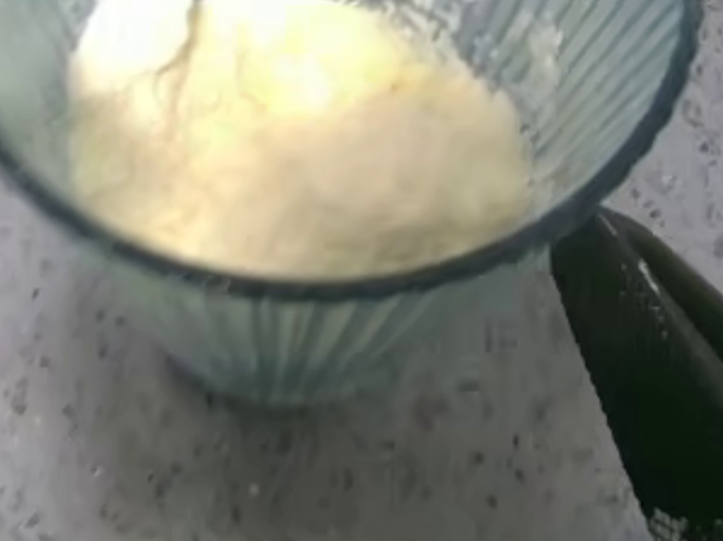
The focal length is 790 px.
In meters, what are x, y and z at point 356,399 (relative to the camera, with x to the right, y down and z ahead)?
(-0.002, 0.029, 0.179)

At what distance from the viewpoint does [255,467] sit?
0.172 m

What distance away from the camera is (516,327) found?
0.622 feet

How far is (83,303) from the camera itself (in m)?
0.178

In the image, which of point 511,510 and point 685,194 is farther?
point 685,194

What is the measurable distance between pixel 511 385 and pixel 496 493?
0.079ft

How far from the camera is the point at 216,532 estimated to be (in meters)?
0.166

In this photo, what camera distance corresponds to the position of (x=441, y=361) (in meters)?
0.185

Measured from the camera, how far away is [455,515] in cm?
17.4

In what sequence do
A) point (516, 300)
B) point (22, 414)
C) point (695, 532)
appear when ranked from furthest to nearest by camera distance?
point (516, 300) > point (22, 414) > point (695, 532)

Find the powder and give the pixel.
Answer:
(281, 126)

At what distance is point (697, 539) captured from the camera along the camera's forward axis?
9.4 centimetres

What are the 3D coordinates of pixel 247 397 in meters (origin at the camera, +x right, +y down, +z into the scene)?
(-0.025, 0.027, 0.169)

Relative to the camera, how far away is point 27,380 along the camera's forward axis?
0.171 meters

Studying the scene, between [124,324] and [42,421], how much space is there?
2.9 centimetres

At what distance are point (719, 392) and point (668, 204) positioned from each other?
0.397 feet

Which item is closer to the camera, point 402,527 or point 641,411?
point 641,411

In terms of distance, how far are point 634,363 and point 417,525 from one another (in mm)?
80

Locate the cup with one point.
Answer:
[320, 78]
